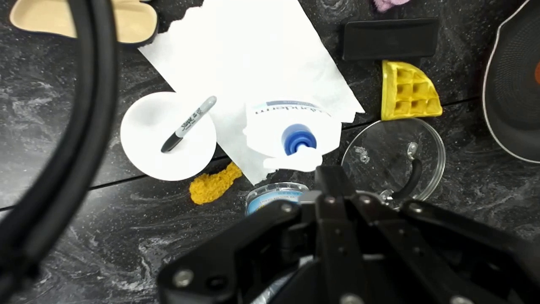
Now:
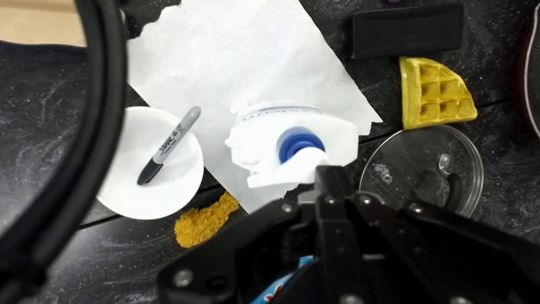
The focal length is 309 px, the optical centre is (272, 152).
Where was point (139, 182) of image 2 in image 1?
[162, 150]
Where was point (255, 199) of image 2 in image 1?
[255, 169]
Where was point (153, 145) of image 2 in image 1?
[175, 121]
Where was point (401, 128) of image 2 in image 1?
[380, 119]
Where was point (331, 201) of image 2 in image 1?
on the gripper
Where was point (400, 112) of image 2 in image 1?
[379, 105]
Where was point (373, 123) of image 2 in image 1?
[356, 113]
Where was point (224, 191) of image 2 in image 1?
[230, 161]
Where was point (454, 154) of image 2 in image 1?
[423, 142]
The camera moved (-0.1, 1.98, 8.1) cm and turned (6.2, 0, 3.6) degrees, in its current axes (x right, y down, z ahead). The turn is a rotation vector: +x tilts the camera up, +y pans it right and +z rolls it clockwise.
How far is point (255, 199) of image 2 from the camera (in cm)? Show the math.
Same point in image 1: (255, 169)
Lens distortion: small
Without the rotation = (255, 169) rotated by (-6.2, 0, -3.6) degrees = (257, 204)
Shift in y = 204 - 199 = 5 px, too small to triangulate
Estimated depth ≈ 38.1 cm
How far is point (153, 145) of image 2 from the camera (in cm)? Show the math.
Same point in image 1: (175, 121)
Lens distortion: small
Without the rotation = (175, 121) rotated by (-6.2, 0, -3.6) degrees = (175, 161)
Shift in x = 175 - 153 = 22 px
Pixels from centre = 175 - 272 = -97 px
Depth = (focal length × move right - pixels from centre × move ahead) / shift = (309 × (-0.1) - (-97) × 8.1) / 22 = (-30.9 - (-785.7)) / 22 = 754.8 / 22 = 34.3 cm
